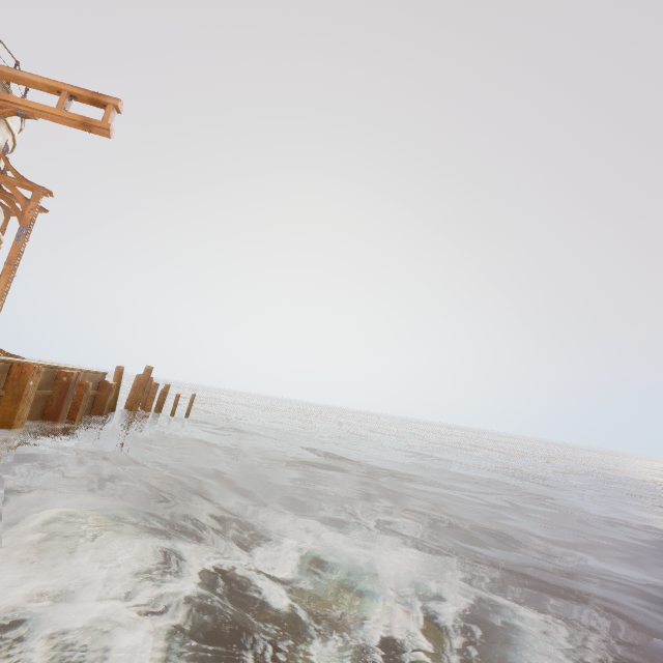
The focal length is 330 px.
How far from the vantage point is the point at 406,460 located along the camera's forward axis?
65.2 ft

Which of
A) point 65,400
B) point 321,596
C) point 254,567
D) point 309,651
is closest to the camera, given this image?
point 309,651

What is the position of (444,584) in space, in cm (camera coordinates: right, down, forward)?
(185, 412, 540)

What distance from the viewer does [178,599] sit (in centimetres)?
379

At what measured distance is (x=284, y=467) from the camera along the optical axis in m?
12.4

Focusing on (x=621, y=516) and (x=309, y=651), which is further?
(x=621, y=516)

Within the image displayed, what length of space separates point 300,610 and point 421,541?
4.66 m

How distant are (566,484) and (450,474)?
9407 mm

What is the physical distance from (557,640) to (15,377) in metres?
10.3

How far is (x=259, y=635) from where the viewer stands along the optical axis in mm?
3037

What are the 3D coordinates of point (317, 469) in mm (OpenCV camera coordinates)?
(-547, 5414, 12977)

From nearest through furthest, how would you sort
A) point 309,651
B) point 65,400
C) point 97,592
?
1. point 309,651
2. point 97,592
3. point 65,400

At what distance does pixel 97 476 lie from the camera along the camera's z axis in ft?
26.5

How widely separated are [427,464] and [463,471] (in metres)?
1.99

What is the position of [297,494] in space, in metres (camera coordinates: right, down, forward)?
(-0.93, 4.52, 9.18)

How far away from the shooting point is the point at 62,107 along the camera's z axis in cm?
786

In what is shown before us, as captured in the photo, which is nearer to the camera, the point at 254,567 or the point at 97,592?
the point at 97,592

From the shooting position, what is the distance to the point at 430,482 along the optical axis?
1411cm

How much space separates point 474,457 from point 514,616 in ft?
89.5

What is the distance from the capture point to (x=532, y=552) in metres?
7.53

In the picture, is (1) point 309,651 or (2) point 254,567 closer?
(1) point 309,651

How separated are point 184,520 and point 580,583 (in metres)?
7.59

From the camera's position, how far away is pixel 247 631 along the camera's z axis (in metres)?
3.11
